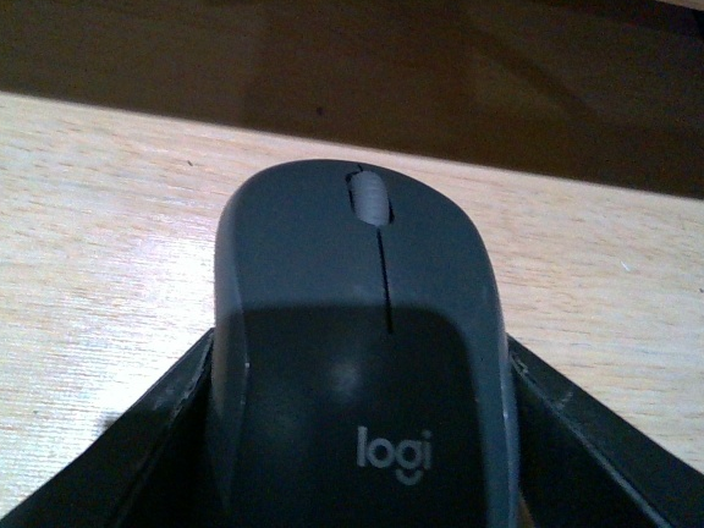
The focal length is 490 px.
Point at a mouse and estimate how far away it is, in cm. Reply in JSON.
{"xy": [363, 408], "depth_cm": 7.2}
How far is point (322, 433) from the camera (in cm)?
7.1
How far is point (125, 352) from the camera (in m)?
0.102
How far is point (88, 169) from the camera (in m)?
0.116
